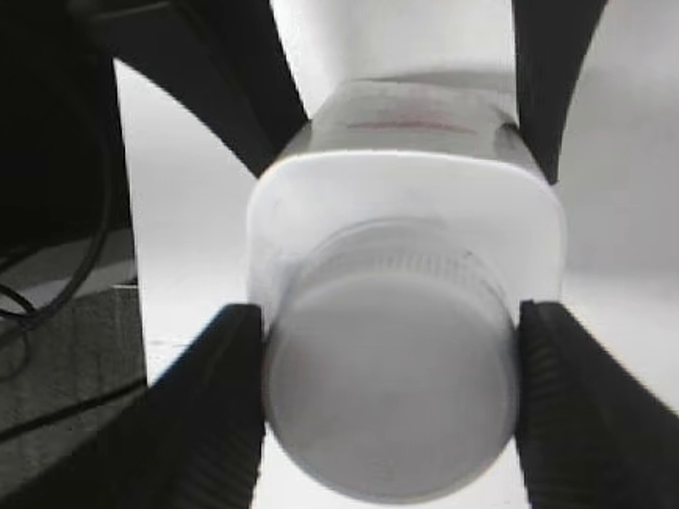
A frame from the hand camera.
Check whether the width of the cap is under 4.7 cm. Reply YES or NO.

YES

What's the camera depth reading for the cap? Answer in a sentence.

Its depth is about 11.0 cm.

